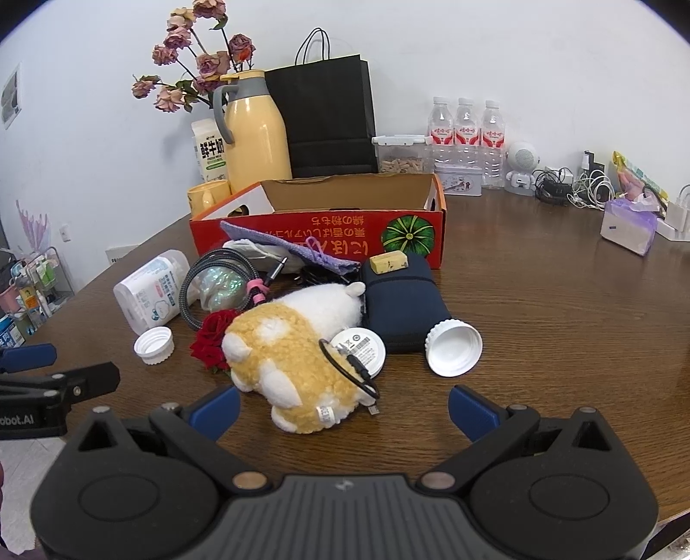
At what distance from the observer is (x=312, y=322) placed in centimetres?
22.2

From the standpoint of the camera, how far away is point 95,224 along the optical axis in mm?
1092

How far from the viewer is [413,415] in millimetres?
198

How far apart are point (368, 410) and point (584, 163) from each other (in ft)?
2.725

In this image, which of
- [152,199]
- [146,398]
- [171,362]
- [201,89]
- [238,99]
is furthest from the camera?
[152,199]

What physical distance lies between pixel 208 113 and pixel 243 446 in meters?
0.953

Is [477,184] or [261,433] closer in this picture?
[261,433]

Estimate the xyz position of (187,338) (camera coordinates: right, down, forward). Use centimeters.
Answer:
(-15.7, 2.7, 29.0)

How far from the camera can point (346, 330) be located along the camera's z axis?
0.766ft

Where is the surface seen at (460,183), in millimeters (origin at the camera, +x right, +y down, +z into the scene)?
(248, -277, 626)

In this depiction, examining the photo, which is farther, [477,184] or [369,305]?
[477,184]

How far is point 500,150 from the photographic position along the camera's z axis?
62.4 centimetres

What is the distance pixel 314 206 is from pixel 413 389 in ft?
1.480

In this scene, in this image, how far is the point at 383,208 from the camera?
1.805 ft

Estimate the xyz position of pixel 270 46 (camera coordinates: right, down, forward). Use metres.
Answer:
(-0.201, -0.706, 0.622)

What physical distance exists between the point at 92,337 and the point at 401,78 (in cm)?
81.8

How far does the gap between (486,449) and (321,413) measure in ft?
0.376

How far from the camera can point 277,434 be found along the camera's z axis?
0.195 metres

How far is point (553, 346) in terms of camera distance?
0.771 ft

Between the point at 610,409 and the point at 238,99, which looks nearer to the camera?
the point at 610,409

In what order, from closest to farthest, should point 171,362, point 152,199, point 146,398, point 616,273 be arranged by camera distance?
point 146,398
point 171,362
point 616,273
point 152,199

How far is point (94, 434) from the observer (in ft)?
0.206

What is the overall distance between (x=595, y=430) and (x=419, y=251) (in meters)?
0.301
